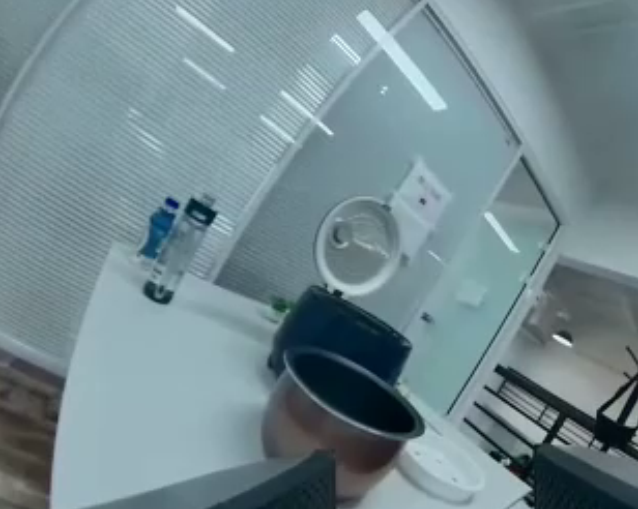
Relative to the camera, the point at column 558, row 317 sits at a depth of 3.99 metres.
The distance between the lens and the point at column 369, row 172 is 1.56 metres.
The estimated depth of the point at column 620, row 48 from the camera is 1.26 metres.
